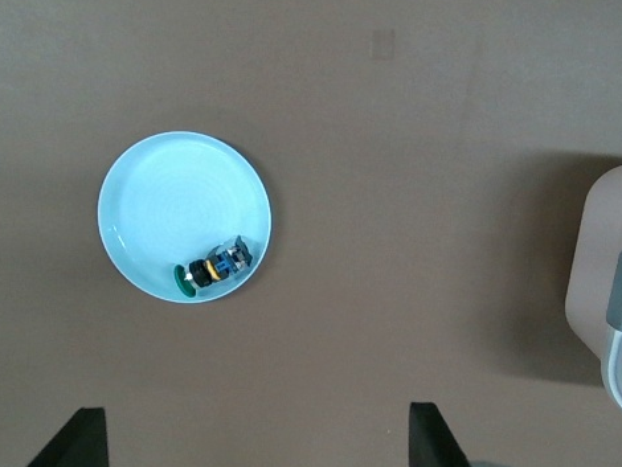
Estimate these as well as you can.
What's the range from the camera to the point at (500, 298)? -> 573 millimeters
What's the range from the camera to the point at (393, 248)? -> 561 millimeters
Does the point at (196, 4) or the point at (162, 409) sit farther from the camera? -> The point at (162, 409)
How far does the point at (536, 298) lie from the point of view of this shot? -> 572 millimeters
320 millimeters: is the point at (127, 102) farther than that from the camera? (yes/no) -> Yes
How far apart, point to point, are the point at (110, 326) and the point at (536, 298)? -> 481 millimeters
How much distance separates the camera from the point at (110, 326)? -> 585 millimeters
Estimate the distance that separates the point at (127, 102) and the point at (393, 248). -> 323 millimeters
